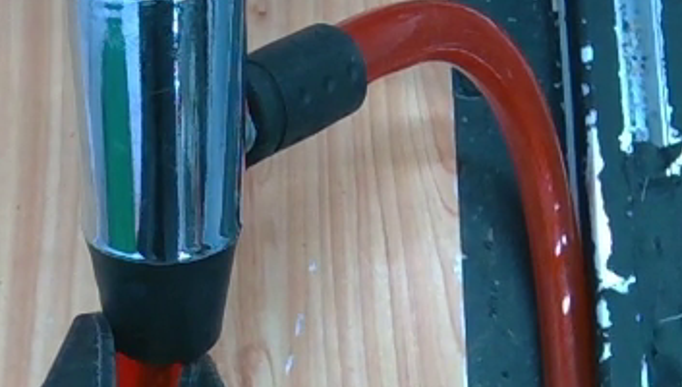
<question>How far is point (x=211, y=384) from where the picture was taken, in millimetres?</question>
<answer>120 mm</answer>
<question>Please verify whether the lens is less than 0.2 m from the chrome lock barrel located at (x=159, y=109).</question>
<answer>Yep</answer>
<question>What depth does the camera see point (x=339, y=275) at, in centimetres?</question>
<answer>23.4 cm</answer>
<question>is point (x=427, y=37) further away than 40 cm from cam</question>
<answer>Nope</answer>
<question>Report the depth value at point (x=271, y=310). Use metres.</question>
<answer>0.232 m</answer>
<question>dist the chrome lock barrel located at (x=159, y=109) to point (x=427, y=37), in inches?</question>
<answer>3.1 in</answer>
